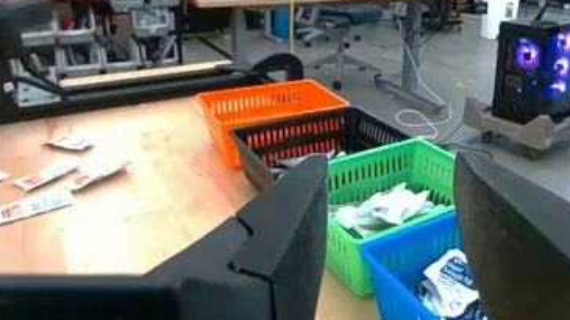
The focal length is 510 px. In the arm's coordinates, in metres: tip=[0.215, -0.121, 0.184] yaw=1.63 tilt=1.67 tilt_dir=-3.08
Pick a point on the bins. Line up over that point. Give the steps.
Bins: at (377, 211)
Where the gripper would land: below the picture
Error right in the picture ≈ 0.019 m
Error up in the picture ≈ 0.258 m
Picture right, in the arm's axes = (cos(yaw), sin(yaw)) = (cos(1.63), sin(1.63)) = (-0.059, 0.998)
Picture up, in the arm's axes = (-sin(yaw), cos(yaw)) = (-0.998, -0.059)
Move = error right · picture right + error up · picture up = 0.019 · (-0.059, 0.998) + 0.258 · (-0.998, -0.059) = (-0.259, 0.004) m
New position = tip + move = (0.215, -0.121) + (-0.259, 0.004) = (-0.044, -0.117) m
Length of the move = √((-0.259)² + 0.004²) = 0.259 m
Lined up before moving (within 0.02 m)? 0.259 ≥ 0.02, so no
